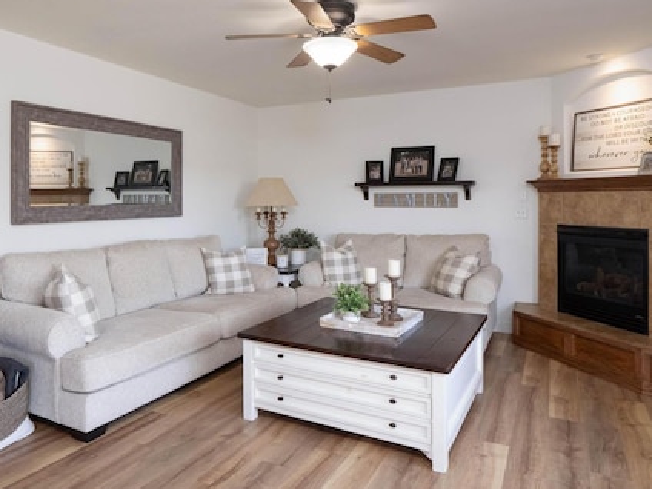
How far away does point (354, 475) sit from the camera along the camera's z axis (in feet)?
8.00

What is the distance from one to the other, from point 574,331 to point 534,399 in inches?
35.1

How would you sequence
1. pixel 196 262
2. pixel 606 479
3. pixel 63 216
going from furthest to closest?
pixel 196 262 > pixel 63 216 > pixel 606 479

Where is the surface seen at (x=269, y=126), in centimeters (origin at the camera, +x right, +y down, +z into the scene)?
(-67, -139, 582)

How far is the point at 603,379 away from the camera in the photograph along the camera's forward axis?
3.79 metres

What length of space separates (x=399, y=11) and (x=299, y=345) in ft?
6.42

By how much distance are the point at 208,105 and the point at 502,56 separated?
2.77 meters

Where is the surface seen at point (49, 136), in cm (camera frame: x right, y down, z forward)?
(-197, -77, 339)

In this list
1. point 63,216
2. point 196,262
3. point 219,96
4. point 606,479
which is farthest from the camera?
point 219,96

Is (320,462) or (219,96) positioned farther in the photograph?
(219,96)

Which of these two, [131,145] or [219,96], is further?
[219,96]

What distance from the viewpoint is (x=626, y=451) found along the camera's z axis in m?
2.75

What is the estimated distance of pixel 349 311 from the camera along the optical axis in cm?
304

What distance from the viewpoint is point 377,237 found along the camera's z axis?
5105mm

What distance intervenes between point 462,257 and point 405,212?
3.39 feet

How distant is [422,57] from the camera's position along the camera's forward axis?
383cm

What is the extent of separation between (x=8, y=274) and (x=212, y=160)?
2.53 m

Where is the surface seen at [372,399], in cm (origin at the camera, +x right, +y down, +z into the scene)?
(23, 78, 266)

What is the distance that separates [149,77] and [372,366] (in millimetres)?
3168

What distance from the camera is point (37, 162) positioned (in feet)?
10.9

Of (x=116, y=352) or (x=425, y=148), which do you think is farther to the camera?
(x=425, y=148)

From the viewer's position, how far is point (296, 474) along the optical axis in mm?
2429

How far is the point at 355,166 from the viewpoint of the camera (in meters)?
5.46
